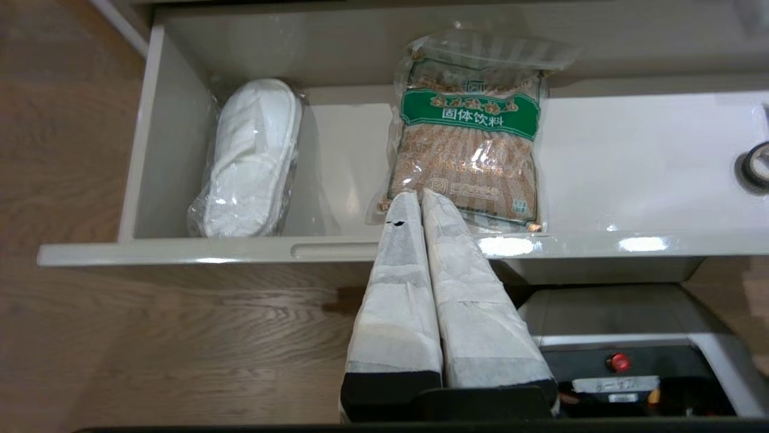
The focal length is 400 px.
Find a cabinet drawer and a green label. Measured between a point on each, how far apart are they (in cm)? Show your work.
Cabinet drawer: pixel (655, 115), depth ≈ 56.9 cm
Green label: pixel (484, 113), depth ≈ 53.5 cm
Difference across the image ≈ 26.0 cm
Depth difference = 56.9 − 53.5 = 3.4 cm
Straight-line distance = √(difference across the image² + depth difference²) = √(26.0² + 3.4²) = 26.2 cm
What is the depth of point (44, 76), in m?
1.107
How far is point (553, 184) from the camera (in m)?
0.552
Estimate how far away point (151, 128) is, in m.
0.435
